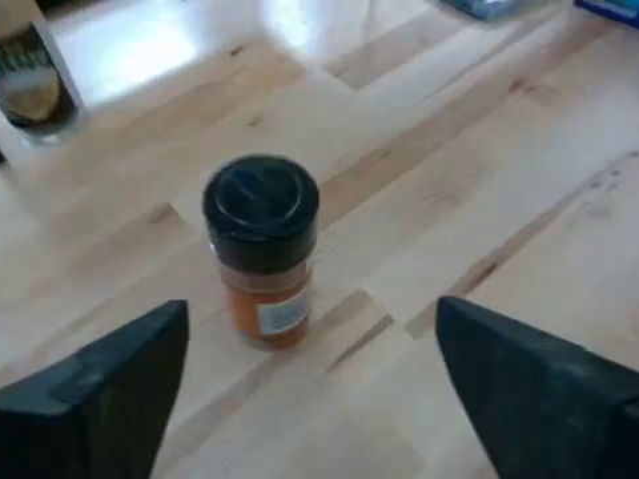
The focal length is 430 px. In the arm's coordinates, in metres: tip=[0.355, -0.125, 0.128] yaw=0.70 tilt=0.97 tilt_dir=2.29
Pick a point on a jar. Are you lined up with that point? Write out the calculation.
Jar: at (264, 246)
Where the gripper would land if lowered straight down: (295, 436)
Offset right in the image ≈ -0.012 m
Offset up in the image ≈ 0.046 m
Image right, in the arm's axes = (cos(yaw), sin(yaw)) = (cos(0.70), sin(0.70)) = (0.765, 0.644)
Image up, in the arm's axes = (-sin(yaw), cos(yaw)) = (-0.644, 0.765)
Move = offset right × image right + offset up × image up = -0.012 × (0.765, 0.644) + 0.046 × (-0.644, 0.765) = (-0.039, 0.027) m
Target = tip + move = (0.355, -0.125) + (-0.039, 0.027) = (0.316, -0.098) m
Distance to move = √((-0.039)² + 0.027²) = 0.047 m
Lined up (within 0.02 m)? 0.047 ≥ 0.02, so no
